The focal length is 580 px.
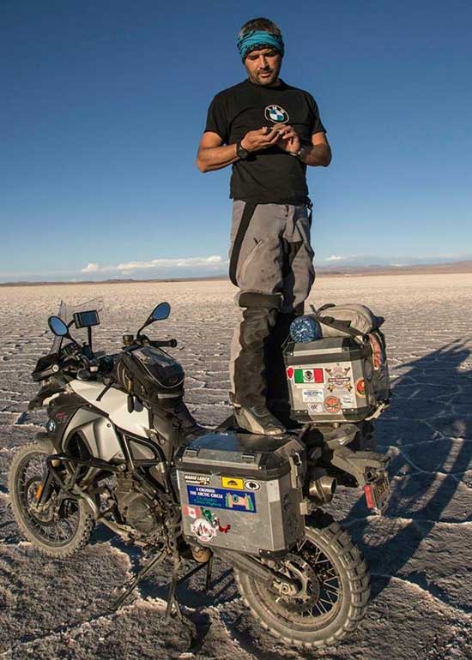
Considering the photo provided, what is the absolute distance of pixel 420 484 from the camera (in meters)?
3.67

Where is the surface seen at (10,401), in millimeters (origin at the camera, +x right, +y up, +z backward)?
(-2399, -763, -6168)

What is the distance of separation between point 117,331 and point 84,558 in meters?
10.6

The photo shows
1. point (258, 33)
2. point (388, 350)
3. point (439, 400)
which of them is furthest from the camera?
point (388, 350)

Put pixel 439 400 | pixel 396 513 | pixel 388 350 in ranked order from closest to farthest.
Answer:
pixel 396 513, pixel 439 400, pixel 388 350

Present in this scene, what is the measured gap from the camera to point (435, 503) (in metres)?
3.40

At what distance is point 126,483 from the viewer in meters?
2.54

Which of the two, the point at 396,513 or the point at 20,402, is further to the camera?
the point at 20,402

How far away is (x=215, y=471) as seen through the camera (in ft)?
6.51

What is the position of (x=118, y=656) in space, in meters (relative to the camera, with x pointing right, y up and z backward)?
(-0.44, -1.21, -2.15)

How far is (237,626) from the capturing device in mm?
2295

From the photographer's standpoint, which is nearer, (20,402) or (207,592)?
(207,592)

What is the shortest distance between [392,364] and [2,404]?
4792 millimetres

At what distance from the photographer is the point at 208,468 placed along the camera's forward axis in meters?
2.00

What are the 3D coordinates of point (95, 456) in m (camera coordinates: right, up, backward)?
(-0.65, -0.59, -2.69)

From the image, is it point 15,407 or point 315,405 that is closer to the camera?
point 315,405

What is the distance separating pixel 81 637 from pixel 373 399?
1477 mm

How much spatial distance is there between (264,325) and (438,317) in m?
12.1

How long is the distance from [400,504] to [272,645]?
1.50 metres

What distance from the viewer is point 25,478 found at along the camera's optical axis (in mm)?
3076

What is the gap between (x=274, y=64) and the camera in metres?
2.81

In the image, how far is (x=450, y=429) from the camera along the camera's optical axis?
188 inches

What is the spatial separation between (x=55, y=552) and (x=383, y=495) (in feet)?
5.72
